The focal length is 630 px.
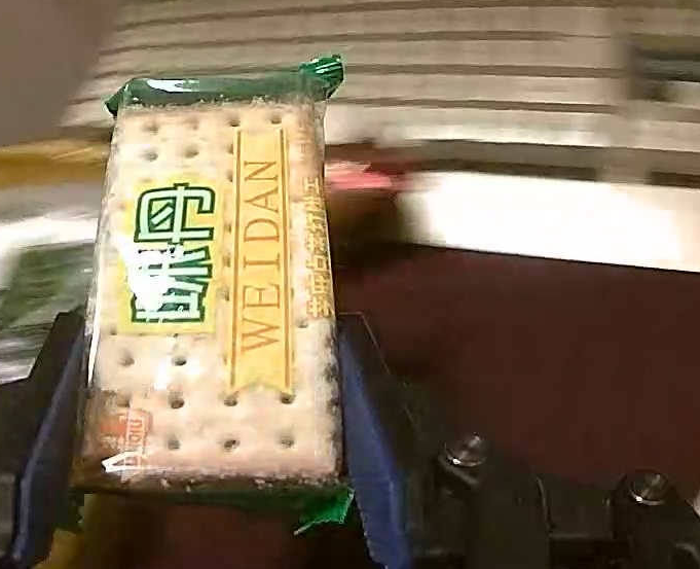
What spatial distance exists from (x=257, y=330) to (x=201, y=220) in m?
0.024

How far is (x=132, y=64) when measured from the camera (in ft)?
1.070

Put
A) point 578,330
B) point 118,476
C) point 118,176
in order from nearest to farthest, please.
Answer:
point 118,476
point 118,176
point 578,330

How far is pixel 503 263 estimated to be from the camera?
222 mm

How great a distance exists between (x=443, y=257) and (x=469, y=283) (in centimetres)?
1.5

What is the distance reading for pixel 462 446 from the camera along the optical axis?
8.7 cm

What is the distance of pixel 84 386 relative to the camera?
101mm

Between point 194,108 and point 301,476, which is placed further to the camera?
point 194,108

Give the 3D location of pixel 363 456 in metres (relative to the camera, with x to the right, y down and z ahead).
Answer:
(0.003, 0.026, 0.094)

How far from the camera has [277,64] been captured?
11.26 inches

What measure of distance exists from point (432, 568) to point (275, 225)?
7.0 centimetres

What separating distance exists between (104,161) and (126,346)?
0.650 feet

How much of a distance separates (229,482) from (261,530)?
105mm

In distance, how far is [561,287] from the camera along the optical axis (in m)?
0.210

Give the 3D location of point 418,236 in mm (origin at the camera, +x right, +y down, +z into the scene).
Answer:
(26, -17, 239)

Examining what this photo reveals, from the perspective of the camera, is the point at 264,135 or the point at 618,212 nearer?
the point at 264,135

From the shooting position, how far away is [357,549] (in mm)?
184

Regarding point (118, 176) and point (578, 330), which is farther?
point (578, 330)

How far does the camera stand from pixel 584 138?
216 millimetres

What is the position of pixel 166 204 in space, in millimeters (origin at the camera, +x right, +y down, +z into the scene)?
(-35, -15, 117)

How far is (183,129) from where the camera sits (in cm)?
12.3

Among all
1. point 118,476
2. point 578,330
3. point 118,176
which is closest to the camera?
point 118,476

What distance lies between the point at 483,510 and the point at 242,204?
0.072 meters
